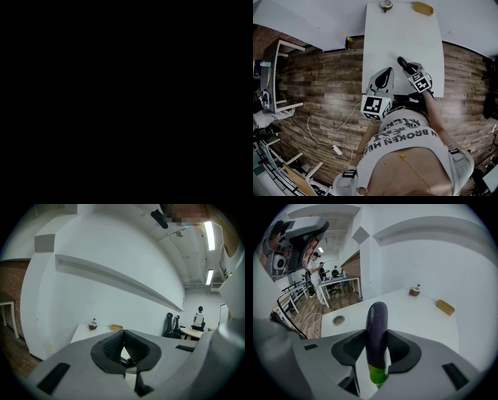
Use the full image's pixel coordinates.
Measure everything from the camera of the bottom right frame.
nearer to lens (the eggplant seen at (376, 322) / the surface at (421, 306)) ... The eggplant seen at (376, 322).
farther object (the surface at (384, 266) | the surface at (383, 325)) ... The surface at (384, 266).
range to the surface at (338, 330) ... 0.21 m.
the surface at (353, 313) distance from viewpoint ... 0.30 m.
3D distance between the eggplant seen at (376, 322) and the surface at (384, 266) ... 0.96 m.
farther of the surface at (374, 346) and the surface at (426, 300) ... The surface at (426, 300).
